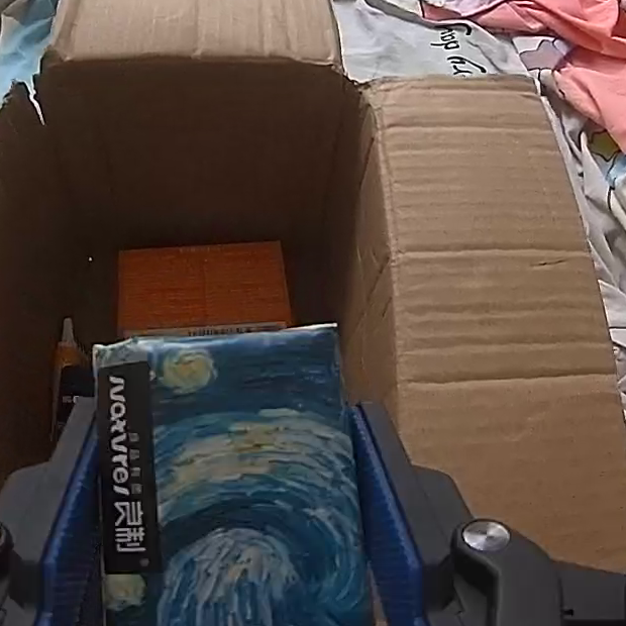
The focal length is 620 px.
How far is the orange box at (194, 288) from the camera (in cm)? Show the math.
Physical size ≈ 9.9 cm
Endpoints: (116, 294), (287, 283)
Apparent size = √((287 − 116)² + (294 − 283)²) = 171 px
Depth = focal length × physical size ÷ apparent size = 620 × 9.9 ÷ 171 = 35.9 cm
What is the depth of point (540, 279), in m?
0.201
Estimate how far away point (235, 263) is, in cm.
36.6
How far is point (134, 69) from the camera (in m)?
0.283
